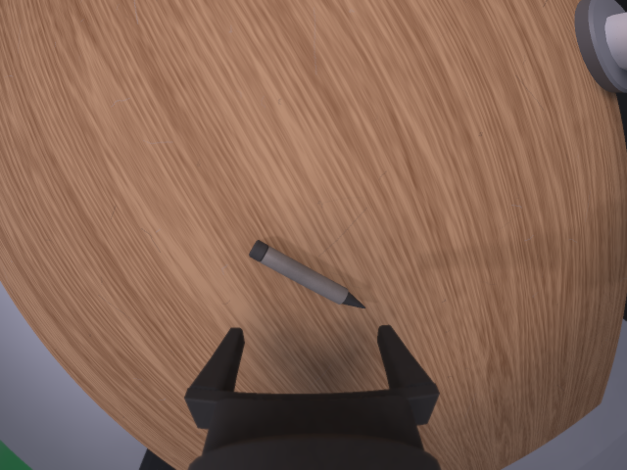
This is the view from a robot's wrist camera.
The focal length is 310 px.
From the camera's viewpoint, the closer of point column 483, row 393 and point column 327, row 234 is point column 327, row 234.
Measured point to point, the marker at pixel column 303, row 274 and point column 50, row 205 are 21.2 cm apart.
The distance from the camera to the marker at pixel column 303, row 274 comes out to 19.5 cm.
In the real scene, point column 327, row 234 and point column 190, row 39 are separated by 15.5 cm, point to point.
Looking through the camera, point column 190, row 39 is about 15.4 cm away.
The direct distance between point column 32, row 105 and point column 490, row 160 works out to 35.0 cm.
